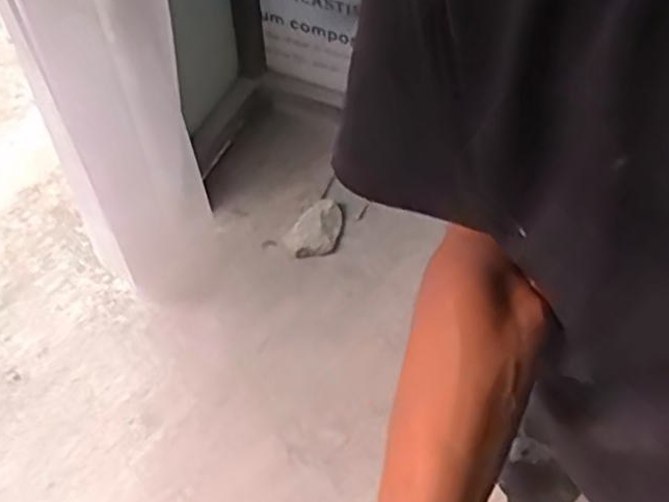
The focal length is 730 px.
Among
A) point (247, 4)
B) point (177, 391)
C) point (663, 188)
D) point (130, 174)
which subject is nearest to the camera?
point (663, 188)

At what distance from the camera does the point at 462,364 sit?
39.9 centimetres

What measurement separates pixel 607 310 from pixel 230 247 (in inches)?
57.60

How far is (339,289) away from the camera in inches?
67.84

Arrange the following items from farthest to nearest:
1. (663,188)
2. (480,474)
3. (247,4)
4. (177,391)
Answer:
(247,4) → (177,391) → (480,474) → (663,188)

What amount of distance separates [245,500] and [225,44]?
3.339 ft

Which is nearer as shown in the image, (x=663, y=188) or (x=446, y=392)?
(x=663, y=188)

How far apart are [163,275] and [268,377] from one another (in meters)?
0.367

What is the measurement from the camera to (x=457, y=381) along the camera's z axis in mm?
394

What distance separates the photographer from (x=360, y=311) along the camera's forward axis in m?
1.695

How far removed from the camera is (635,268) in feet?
0.917

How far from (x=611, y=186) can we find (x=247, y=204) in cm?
162.0

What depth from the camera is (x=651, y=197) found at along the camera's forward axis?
24.6 centimetres

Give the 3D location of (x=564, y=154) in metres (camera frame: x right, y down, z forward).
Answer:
(0.084, -0.035, 0.268)

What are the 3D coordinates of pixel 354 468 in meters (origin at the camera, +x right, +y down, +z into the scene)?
(0.040, 0.432, 1.468)

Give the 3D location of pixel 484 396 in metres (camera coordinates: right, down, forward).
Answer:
(0.079, 0.077, 0.392)

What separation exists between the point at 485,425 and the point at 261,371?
1.240 m

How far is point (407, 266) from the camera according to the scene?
5.803 feet

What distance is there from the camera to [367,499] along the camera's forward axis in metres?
1.433

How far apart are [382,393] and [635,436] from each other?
118.0 centimetres

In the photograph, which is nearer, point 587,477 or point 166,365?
point 587,477

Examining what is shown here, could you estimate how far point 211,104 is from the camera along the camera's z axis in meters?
1.792
